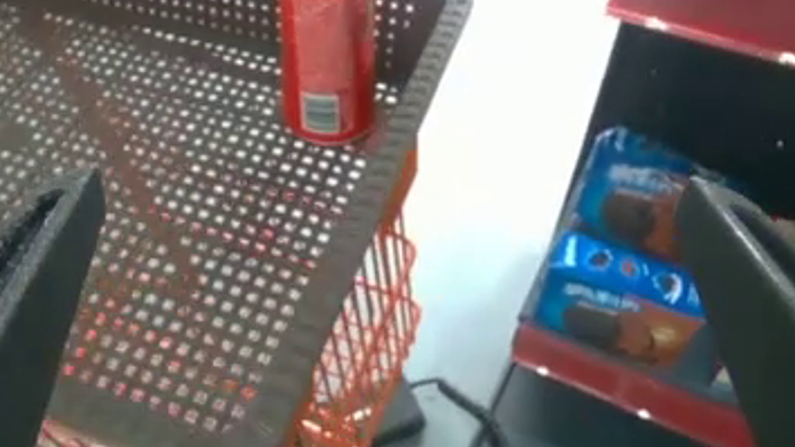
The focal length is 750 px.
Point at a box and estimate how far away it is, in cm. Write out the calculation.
Position in the image: (616, 299)
Opposite edges: (547, 275), (699, 329)
Size in the image = √((699 − 547)² + (329 − 275)²) = 161 px
Real size ≈ 13.4 cm
Depth = focal length × real size / size in the image = 750 × 13.4 / 161 = 62.4 cm
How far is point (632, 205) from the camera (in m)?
0.728
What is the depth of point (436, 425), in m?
1.137
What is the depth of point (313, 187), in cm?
46.9
